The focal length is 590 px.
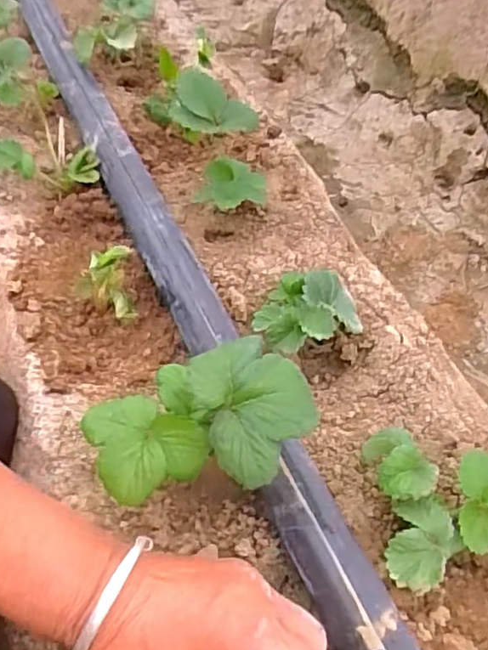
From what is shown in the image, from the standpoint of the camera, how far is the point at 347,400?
0.41 metres

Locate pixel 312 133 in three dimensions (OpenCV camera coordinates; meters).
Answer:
(0.127, -0.349, 1.109)

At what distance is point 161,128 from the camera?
646 millimetres

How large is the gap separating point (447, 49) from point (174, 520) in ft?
3.07

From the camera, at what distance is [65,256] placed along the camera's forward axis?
51.3cm

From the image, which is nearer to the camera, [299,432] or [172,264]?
[299,432]

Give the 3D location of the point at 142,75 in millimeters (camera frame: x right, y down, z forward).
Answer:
(-120, -297, 739)

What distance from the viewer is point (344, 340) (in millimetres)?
446

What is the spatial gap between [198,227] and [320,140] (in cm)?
63.4

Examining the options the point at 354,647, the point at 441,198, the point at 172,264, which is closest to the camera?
the point at 354,647

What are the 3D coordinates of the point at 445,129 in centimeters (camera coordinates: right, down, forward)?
(33.4, -32.3, 99.1)

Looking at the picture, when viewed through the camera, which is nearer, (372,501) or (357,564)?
(357,564)

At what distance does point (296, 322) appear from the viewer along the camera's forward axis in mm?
415

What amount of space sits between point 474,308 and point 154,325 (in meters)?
0.55

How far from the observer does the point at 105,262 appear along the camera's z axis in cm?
43.0

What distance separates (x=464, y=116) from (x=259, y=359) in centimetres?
82.3

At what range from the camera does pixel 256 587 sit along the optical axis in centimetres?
26.9

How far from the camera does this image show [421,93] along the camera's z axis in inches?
40.52

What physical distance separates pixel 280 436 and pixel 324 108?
976 mm

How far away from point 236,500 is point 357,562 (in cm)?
8.7

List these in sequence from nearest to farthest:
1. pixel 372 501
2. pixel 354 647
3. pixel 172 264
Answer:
pixel 354 647 < pixel 372 501 < pixel 172 264

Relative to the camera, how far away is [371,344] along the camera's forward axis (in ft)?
1.46

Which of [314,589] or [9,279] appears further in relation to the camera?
[9,279]
